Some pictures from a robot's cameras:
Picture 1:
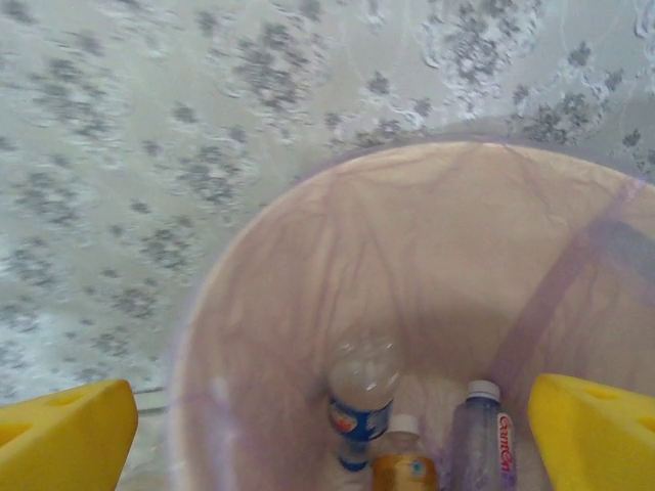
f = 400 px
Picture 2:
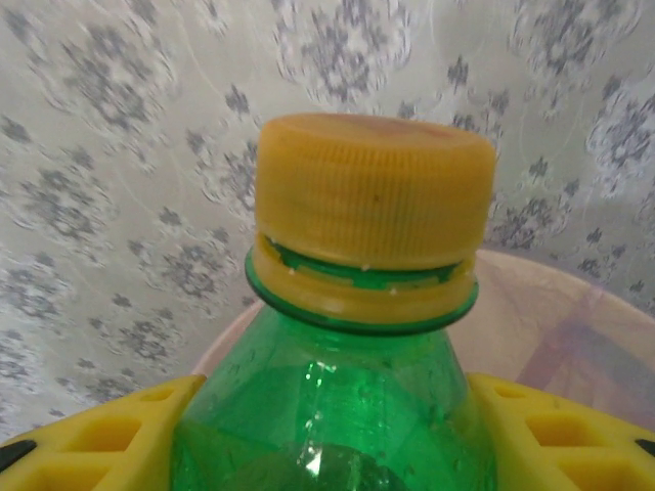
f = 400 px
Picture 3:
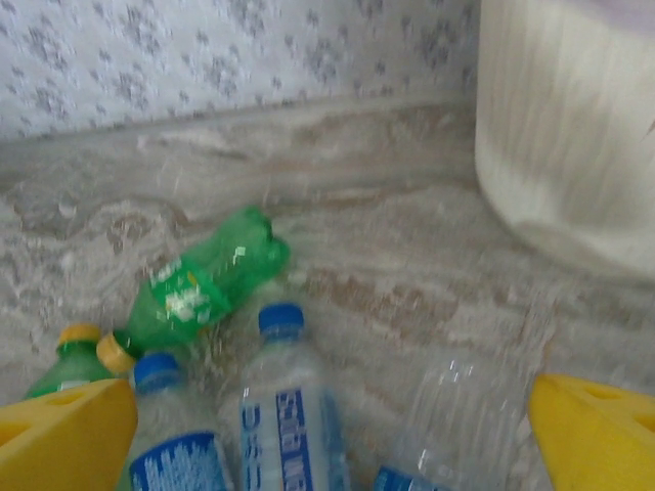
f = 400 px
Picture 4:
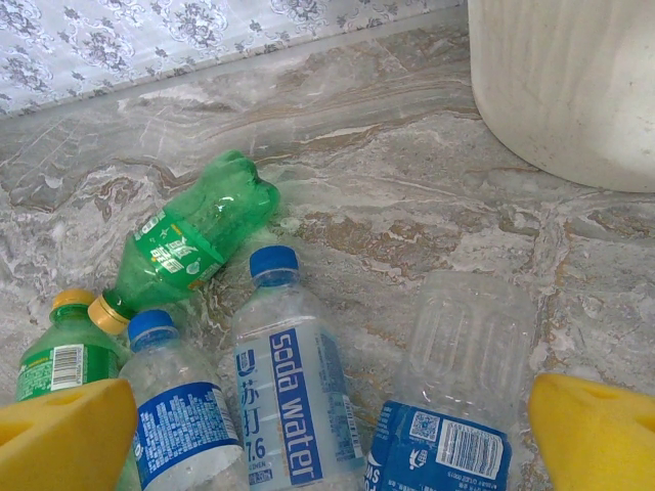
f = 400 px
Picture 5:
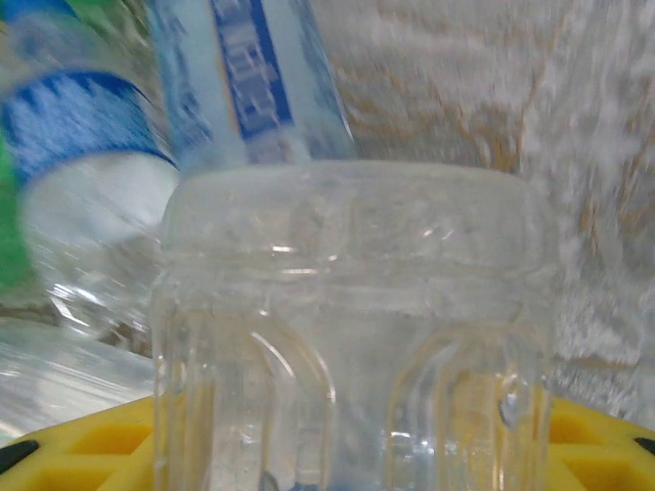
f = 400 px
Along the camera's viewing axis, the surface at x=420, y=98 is 6 inches out.
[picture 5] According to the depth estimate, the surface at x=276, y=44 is 5 inches from the camera.
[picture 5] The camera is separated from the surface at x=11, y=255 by 7 inches.
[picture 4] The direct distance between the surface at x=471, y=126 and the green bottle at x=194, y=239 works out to 9 inches.
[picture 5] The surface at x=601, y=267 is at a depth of 5 inches.
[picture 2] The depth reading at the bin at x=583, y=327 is 9 inches.
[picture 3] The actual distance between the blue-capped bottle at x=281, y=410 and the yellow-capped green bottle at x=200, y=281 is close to 4 inches.
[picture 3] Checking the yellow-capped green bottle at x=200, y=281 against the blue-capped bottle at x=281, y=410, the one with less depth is the blue-capped bottle.
